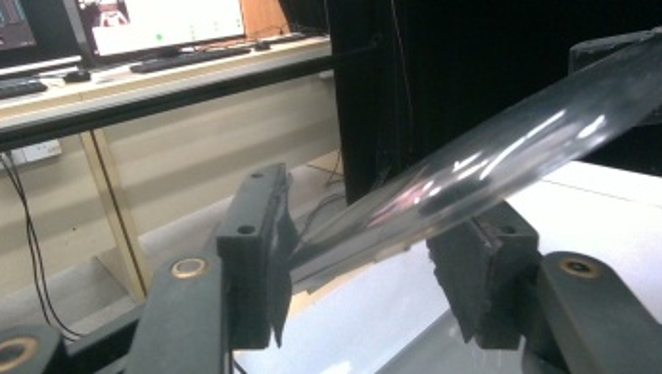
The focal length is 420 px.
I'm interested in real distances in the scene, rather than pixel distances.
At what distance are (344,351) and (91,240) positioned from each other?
3.998ft

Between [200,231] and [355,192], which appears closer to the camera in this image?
[355,192]

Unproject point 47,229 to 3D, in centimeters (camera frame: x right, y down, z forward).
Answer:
(-80.5, 12.0, 115.3)

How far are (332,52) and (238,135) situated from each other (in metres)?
0.489

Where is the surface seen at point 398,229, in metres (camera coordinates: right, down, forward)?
(0.013, 0.008, 0.081)

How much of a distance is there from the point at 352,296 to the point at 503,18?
114.7cm

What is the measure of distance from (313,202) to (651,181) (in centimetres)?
164.4

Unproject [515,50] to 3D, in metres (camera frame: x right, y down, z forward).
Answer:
(0.536, -0.398, 1.212)

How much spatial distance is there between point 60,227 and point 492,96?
4.468 ft

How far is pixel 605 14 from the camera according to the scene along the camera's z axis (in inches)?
40.38

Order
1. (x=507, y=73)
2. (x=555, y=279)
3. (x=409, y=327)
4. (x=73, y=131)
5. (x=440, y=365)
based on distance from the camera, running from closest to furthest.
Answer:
(x=555, y=279) → (x=440, y=365) → (x=409, y=327) → (x=73, y=131) → (x=507, y=73)

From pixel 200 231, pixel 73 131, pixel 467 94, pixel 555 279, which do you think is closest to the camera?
pixel 555 279

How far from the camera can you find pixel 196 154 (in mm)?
1444

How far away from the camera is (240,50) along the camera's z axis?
160.0cm

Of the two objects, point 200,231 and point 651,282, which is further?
point 200,231

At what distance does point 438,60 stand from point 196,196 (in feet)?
3.185

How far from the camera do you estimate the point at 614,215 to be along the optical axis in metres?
0.409

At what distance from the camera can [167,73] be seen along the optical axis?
1289mm

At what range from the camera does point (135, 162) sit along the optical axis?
130.2 cm

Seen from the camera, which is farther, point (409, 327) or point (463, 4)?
point (463, 4)

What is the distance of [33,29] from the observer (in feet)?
4.207

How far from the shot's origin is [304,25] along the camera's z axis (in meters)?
1.910

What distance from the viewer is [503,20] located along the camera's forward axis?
120.4cm
